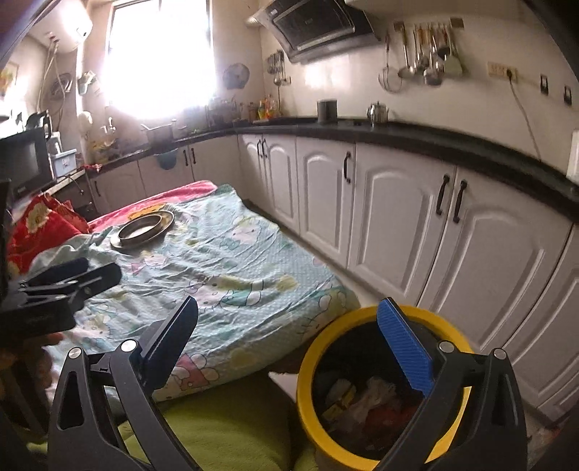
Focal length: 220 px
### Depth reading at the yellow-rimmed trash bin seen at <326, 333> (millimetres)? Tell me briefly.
Around 304 mm.

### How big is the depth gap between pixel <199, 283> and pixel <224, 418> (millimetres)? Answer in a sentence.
My estimate is 154 mm.

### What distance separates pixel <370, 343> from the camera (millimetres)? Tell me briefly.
Close to 353 mm.

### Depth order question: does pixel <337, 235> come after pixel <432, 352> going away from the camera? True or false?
true

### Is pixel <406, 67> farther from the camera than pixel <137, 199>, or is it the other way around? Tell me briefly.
Pixel <137, 199>, by depth.

